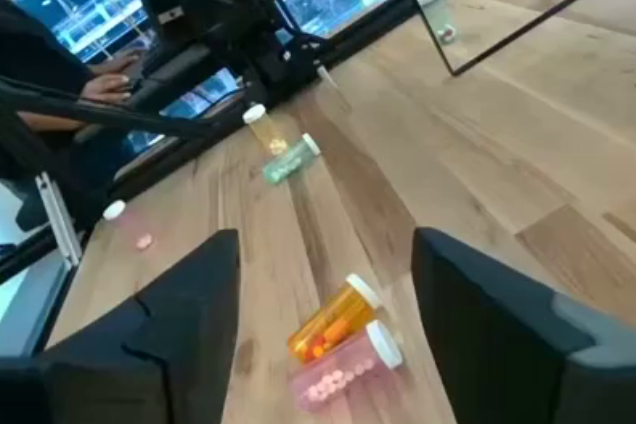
The pink bottle at (365, 357) is at a depth of 30.1 centimetres.
Compared with the fingertips, the pink bottle at (365, 357) sits off to the side by 3.6 centimetres to the right.
The up/down offset of the pink bottle at (365, 357) from the tool axis, in the gripper's frame, is 15.8 centimetres down.
